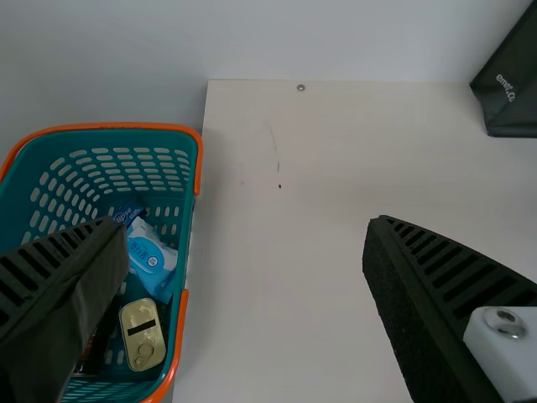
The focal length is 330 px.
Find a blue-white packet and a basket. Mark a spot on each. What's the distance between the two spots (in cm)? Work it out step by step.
Blue-white packet: at (153, 260), depth ≈ 53.0 cm
Basket: at (65, 176), depth ≈ 53.4 cm
Offset across the image ≈ 20.1 cm
Depth offset = 53.4 - 53.0 = 0.4 cm
Distance = √(offset across the image² + depth offset²) = √(20.1² + 0.4²) = 20.1 cm
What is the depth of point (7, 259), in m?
0.09
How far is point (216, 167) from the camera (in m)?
0.52
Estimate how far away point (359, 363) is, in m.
0.39
